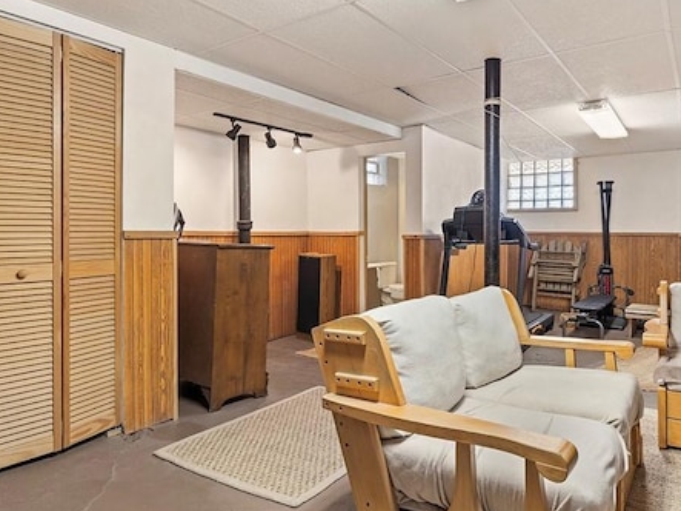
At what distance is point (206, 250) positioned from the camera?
11.0ft

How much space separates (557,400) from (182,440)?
2.00 m

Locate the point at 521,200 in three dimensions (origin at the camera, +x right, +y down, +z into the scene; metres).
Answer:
(2.83, -0.85, 7.33)

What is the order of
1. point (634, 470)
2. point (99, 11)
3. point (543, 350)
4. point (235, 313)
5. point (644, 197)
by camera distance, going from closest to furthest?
point (634, 470) < point (99, 11) < point (235, 313) < point (543, 350) < point (644, 197)

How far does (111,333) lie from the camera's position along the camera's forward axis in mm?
2883

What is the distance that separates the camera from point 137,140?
2.93 meters

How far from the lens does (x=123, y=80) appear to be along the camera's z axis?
2860 millimetres

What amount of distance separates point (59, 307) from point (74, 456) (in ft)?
2.48

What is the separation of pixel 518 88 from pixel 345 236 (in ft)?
8.73

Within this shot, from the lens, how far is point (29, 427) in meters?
2.60

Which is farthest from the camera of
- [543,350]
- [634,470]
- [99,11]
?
[543,350]

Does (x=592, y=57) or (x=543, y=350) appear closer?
(x=592, y=57)

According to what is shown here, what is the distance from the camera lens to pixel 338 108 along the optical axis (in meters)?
4.32

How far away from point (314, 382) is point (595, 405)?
2400 mm

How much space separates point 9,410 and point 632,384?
288cm

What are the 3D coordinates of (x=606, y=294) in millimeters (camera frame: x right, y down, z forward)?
(3307, 484, 5803)

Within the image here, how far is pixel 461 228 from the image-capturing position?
15.1 feet

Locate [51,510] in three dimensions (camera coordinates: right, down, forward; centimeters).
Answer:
(-117, 104, 220)

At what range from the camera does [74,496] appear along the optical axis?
2305mm

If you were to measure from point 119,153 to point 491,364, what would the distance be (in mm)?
2294

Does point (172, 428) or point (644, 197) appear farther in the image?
point (644, 197)

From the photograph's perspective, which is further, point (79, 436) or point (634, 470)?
point (79, 436)

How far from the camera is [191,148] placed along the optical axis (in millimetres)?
4810
